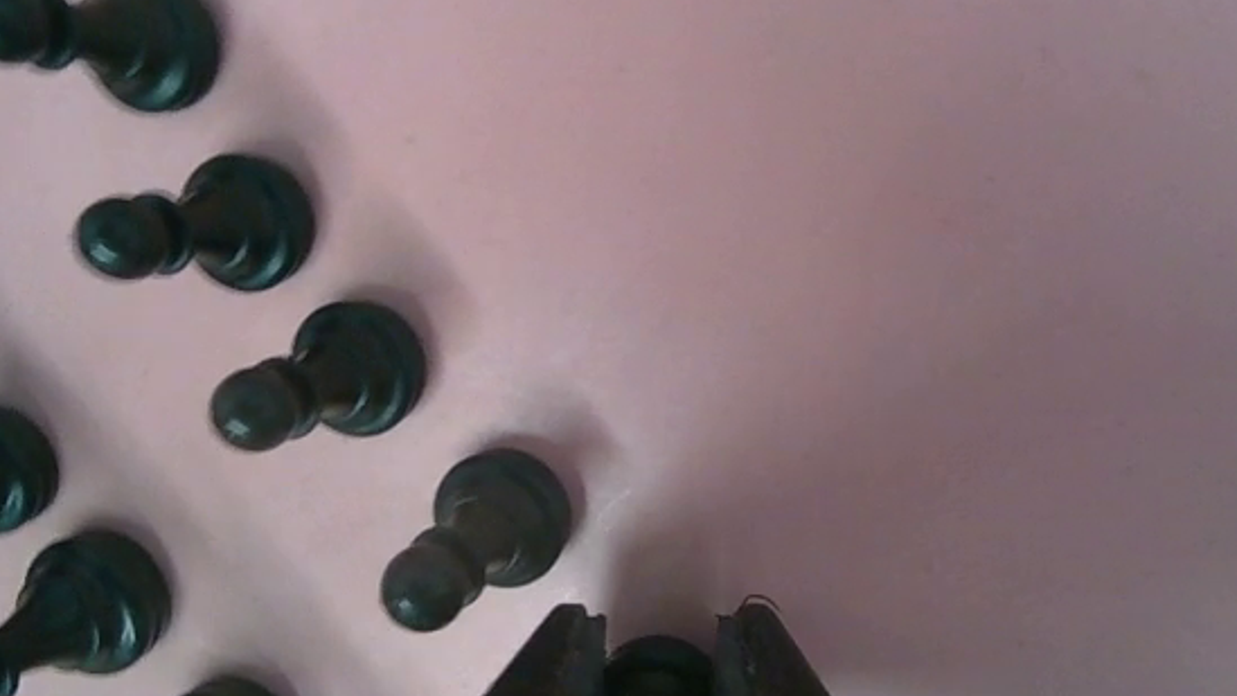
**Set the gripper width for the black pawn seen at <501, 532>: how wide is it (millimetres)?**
about 13 millimetres

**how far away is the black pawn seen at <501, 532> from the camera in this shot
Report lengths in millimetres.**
about 92 millimetres

